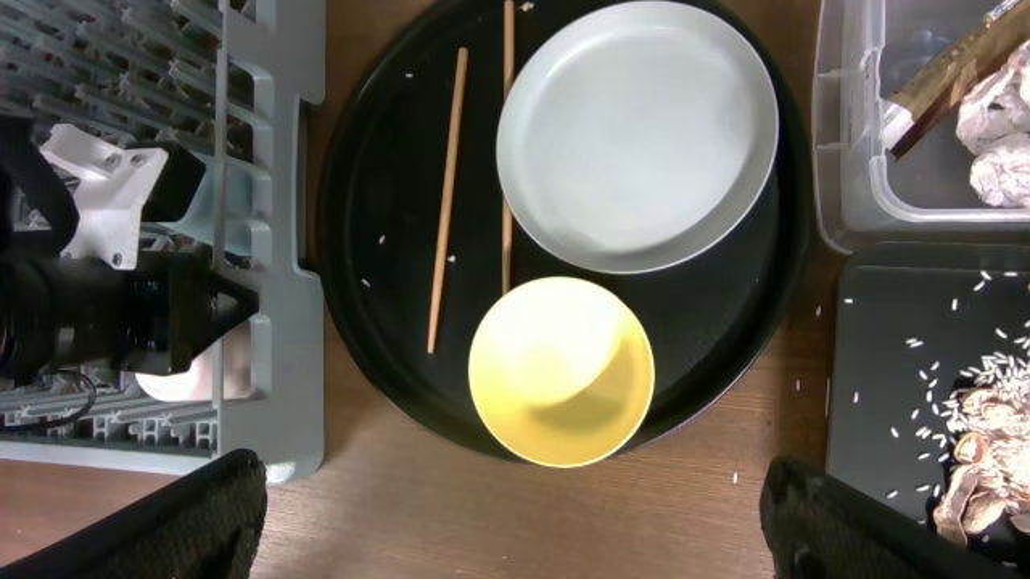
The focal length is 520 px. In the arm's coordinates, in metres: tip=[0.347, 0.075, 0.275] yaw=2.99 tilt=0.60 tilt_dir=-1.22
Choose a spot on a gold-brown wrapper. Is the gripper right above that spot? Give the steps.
Gold-brown wrapper: at (942, 81)
Spot straight below the gripper: (634, 375)
Error right in the picture ≈ 0.174 m
Error up in the picture ≈ 0.172 m
Picture right, in the arm's axes = (cos(yaw), sin(yaw)) = (cos(2.99), sin(2.99)) = (-0.989, 0.151)
Picture up, in the arm's axes = (-sin(yaw), cos(yaw)) = (-0.151, -0.989)
Move = error right × picture right + error up × picture up = 0.174 × (-0.989, 0.151) + 0.172 × (-0.151, -0.989) = (-0.198, -0.144) m
Goal = tip + move = (0.347, 0.075) + (-0.198, -0.144) = (0.149, -0.069) m
Length of the move = √((-0.198)² + (-0.144)²) = 0.245 m
Lined up (within 0.02 m)? 0.245 ≥ 0.02, so no
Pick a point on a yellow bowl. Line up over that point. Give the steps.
Yellow bowl: at (562, 370)
Spot straight below the gripper: (634, 375)
Error right in the picture ≈ -0.053 m
Error up in the picture ≈ 0.001 m
Picture right, in the arm's axes = (cos(yaw), sin(yaw)) = (cos(2.99), sin(2.99)) = (-0.989, 0.151)
Picture up, in the arm's axes = (-sin(yaw), cos(yaw)) = (-0.151, -0.989)
Move = error right × picture right + error up × picture up = -0.053 × (-0.989, 0.151) + 0.001 × (-0.151, -0.989) = (0.052, -0.009) m
Goal = tip + move = (0.347, 0.075) + (0.052, -0.009) = (0.399, 0.066) m
Length of the move = √(0.052² + (-0.009)²) = 0.053 m
Lined up already (within 0.02 m)? 0.053 ≥ 0.02, so no
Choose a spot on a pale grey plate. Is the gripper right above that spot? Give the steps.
Pale grey plate: at (636, 135)
Spot straight below the gripper: (634, 375)
Error right in the picture ≈ 0.002 m
Error up in the picture ≈ 0.167 m
Picture right, in the arm's axes = (cos(yaw), sin(yaw)) = (cos(2.99), sin(2.99)) = (-0.989, 0.151)
Picture up, in the arm's axes = (-sin(yaw), cos(yaw)) = (-0.151, -0.989)
Move = error right × picture right + error up × picture up = 0.002 × (-0.989, 0.151) + 0.167 × (-0.151, -0.989) = (-0.027, -0.165) m
Goal = tip + move = (0.347, 0.075) + (-0.027, -0.165) = (0.320, -0.090) m
Length of the move = √((-0.027)² + (-0.165)²) = 0.167 m
Lined up (within 0.02 m)? 0.167 ≥ 0.02, so no
